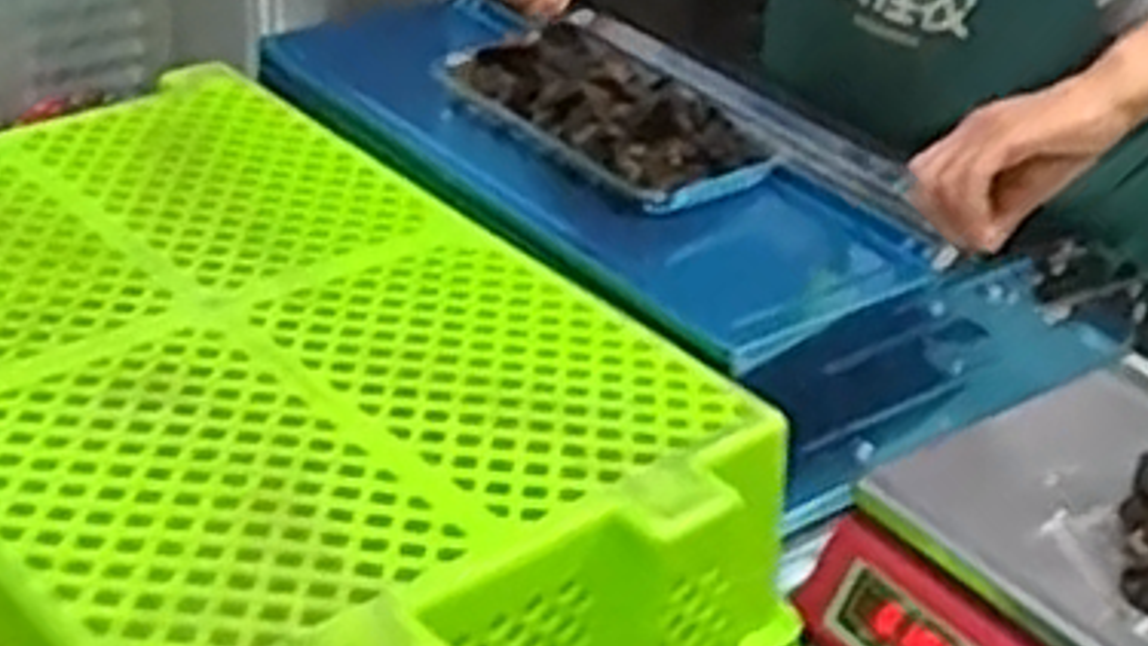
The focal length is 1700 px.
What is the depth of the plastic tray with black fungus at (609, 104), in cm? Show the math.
Endpoints: (482, 45), (737, 192)
Actual span ≈ 18.9 cm
Span in the image = √((737 - 482)² + (192 - 45)²) = 294 px
Distance = focal length × actual span / span in the image = 1700 × 18.9 / 294 = 109.3 cm
